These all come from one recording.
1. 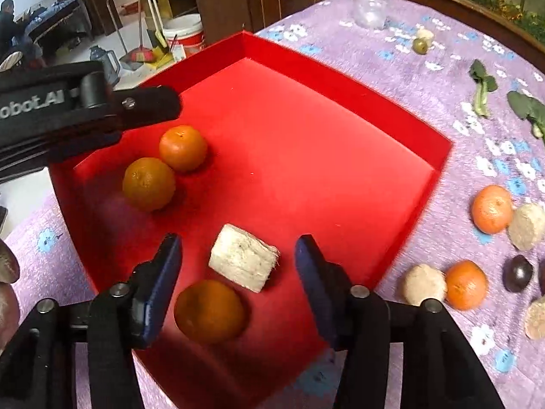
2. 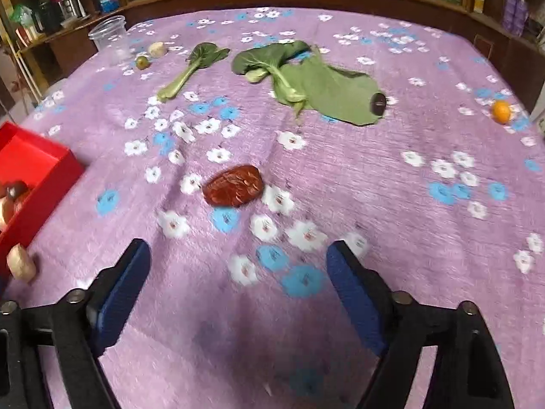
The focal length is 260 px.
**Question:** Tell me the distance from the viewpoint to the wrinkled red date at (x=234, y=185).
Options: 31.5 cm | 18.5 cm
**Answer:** 18.5 cm

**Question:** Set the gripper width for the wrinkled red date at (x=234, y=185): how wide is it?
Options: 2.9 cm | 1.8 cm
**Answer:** 2.9 cm

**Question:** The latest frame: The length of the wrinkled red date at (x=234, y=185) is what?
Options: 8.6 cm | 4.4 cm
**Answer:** 4.4 cm

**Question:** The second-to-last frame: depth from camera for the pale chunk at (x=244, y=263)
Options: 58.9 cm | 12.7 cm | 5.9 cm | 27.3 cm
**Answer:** 12.7 cm

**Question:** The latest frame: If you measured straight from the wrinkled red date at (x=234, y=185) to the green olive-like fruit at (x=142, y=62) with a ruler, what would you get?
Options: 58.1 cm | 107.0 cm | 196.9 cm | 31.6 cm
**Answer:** 31.6 cm

